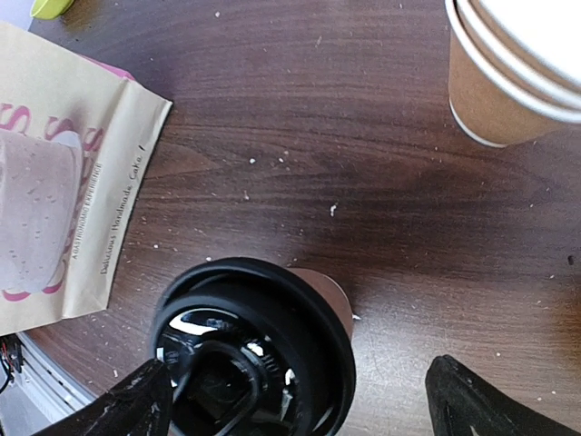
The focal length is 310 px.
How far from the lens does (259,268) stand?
105 millimetres

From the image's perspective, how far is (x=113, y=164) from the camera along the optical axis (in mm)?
208

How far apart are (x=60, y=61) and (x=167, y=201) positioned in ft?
0.452

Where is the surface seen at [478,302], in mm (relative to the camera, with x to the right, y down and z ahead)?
(113, 54, 161)

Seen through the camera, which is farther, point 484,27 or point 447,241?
point 447,241

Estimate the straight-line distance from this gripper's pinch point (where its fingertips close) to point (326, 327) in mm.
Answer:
20

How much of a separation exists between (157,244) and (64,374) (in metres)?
0.273

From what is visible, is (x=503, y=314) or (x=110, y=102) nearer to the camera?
(x=503, y=314)

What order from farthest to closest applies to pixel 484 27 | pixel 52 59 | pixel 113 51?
pixel 113 51 → pixel 52 59 → pixel 484 27

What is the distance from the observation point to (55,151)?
14.8 centimetres

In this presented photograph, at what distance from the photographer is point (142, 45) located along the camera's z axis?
10.40 inches

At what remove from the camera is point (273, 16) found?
0.216 meters

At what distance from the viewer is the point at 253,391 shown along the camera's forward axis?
93mm

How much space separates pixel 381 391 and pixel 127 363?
0.768ft

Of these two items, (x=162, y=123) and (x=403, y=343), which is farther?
(x=162, y=123)

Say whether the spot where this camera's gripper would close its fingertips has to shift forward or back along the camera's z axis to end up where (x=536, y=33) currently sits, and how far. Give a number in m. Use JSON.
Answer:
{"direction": "back", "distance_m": 0.034}

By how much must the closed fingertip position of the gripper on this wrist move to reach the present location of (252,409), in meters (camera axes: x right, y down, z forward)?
(-0.016, 0.013, 0.000)

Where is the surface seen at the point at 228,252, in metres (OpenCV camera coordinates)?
(-0.047, 0.027, 0.215)

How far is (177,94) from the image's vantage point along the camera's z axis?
9.48 inches

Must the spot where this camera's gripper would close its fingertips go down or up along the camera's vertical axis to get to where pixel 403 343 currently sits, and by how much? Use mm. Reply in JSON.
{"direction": "down", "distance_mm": 26}

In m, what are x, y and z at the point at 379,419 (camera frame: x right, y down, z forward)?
(0.058, 0.140, 0.174)

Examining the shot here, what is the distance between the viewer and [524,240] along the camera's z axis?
154 millimetres

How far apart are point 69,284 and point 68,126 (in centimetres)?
13.5

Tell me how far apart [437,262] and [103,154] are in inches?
9.45

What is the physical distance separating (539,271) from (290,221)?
0.168m

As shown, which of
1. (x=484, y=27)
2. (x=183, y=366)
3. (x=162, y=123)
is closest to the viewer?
(x=484, y=27)

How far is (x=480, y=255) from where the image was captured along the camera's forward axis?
0.534 feet
